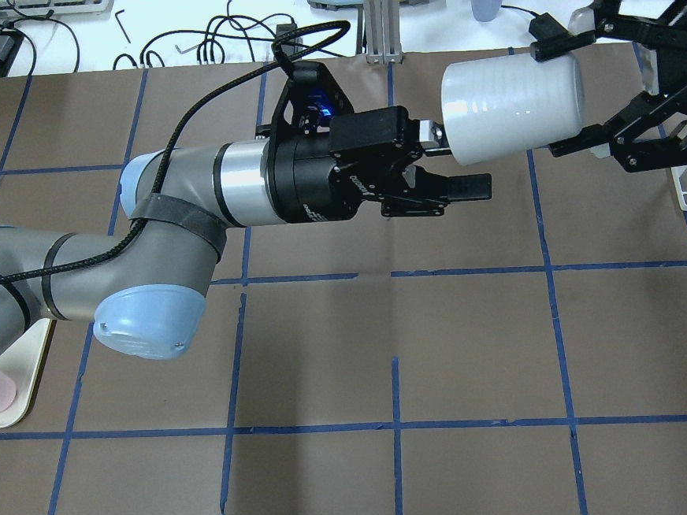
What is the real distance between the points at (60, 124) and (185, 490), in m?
0.740
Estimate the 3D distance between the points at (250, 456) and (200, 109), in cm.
64.7
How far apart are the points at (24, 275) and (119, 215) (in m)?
0.561
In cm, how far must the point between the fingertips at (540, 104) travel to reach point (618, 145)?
6.0
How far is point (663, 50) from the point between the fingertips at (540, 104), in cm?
7.8
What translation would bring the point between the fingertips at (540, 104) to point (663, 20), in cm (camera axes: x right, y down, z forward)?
6.6, -4.1, -3.5
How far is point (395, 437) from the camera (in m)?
0.776
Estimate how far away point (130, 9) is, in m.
1.297
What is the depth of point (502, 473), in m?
0.750
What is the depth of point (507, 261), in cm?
88.4
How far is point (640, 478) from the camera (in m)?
0.741
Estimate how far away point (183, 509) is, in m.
0.754
